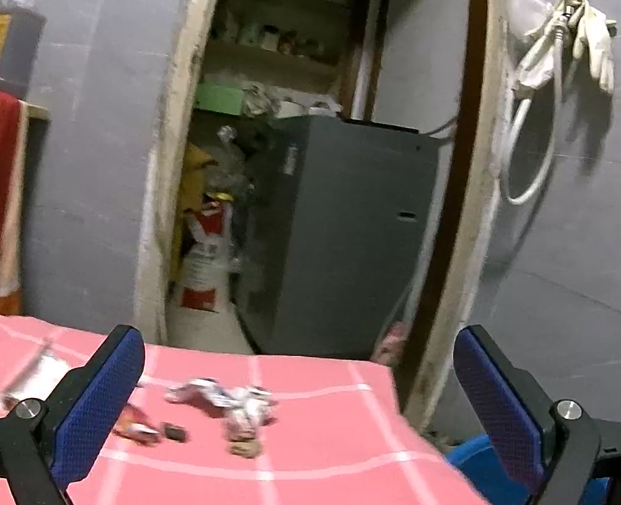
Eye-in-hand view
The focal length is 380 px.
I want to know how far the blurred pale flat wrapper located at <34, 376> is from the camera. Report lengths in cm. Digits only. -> 20.6
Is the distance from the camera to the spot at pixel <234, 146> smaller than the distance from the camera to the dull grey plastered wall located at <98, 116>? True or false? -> False
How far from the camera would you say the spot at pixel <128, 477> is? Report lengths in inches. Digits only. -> 7.8
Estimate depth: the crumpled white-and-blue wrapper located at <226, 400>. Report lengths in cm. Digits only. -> 29.0
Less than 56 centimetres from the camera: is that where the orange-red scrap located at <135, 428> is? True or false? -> True
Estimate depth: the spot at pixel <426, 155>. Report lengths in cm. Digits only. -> 119.5
